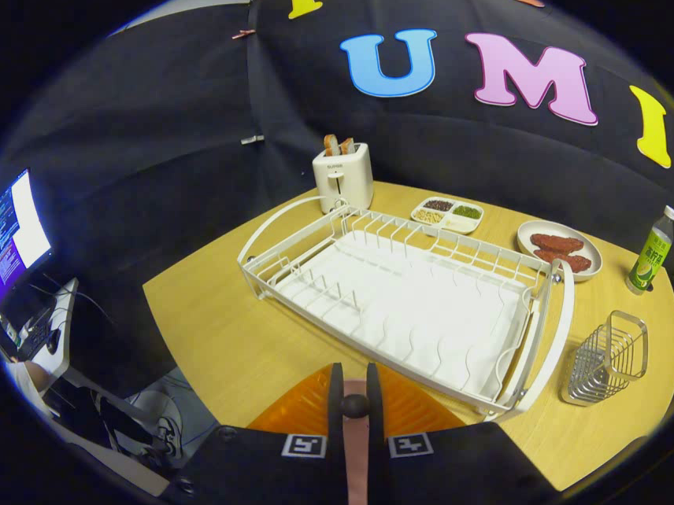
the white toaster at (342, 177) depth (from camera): 53 cm
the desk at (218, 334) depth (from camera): 34 cm
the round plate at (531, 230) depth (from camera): 44 cm
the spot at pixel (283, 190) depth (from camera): 102 cm
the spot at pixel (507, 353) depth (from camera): 23 cm
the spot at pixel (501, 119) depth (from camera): 48 cm
